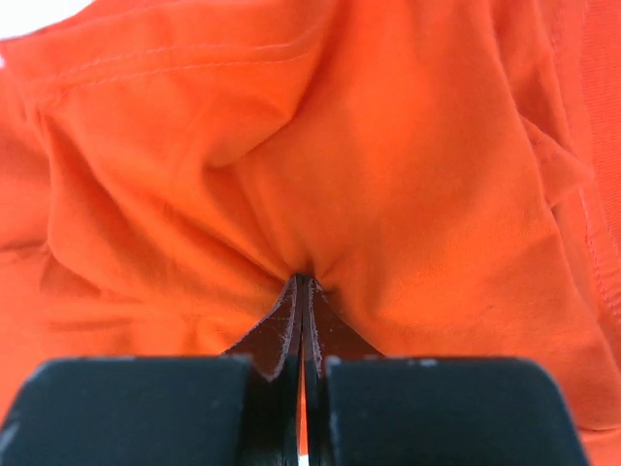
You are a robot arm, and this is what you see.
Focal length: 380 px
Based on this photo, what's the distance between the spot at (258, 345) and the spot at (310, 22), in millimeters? about 103 mm
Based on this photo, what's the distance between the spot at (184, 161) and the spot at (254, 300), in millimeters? about 55 mm
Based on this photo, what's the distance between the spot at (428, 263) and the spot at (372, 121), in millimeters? about 51 mm
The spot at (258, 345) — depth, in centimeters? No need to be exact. about 8 cm
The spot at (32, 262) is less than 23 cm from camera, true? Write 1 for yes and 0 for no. 1
